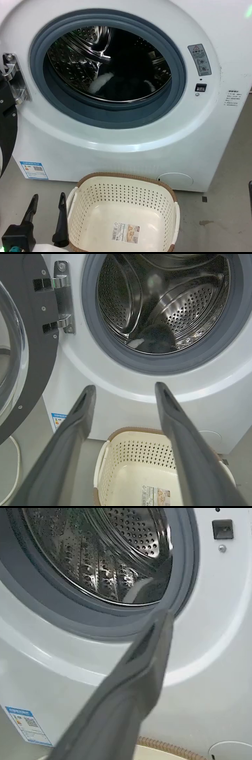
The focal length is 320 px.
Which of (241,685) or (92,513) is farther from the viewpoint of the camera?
(92,513)

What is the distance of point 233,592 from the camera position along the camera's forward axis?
15.80 inches

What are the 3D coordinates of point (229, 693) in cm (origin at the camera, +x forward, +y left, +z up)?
(47.2, -15.5, -9.2)

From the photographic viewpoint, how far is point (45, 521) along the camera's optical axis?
24.60 inches

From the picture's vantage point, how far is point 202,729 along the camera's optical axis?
541 mm

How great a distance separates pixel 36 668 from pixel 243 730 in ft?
1.31

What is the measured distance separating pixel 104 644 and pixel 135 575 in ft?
0.43

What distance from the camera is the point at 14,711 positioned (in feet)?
2.62

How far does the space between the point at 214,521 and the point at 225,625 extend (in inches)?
5.56

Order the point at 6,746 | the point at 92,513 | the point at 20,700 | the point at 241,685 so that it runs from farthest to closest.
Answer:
1. the point at 6,746
2. the point at 20,700
3. the point at 92,513
4. the point at 241,685

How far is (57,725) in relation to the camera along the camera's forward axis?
74.9 centimetres

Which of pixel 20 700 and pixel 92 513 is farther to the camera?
pixel 20 700

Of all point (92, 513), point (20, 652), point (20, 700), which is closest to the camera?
point (92, 513)

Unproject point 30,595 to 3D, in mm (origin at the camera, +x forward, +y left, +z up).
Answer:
(612, 151, 66)

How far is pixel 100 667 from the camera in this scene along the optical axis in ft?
1.99

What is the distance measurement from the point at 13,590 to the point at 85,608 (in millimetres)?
114

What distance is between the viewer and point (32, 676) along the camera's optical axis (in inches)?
27.29

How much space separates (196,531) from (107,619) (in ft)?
0.82

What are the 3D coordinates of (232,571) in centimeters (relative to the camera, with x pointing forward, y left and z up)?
(38.9, -13.2, 8.1)

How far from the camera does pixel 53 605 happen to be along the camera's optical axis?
620mm

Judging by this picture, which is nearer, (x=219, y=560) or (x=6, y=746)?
(x=219, y=560)

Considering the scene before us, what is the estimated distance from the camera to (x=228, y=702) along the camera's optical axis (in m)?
0.48

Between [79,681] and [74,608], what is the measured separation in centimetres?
13.0
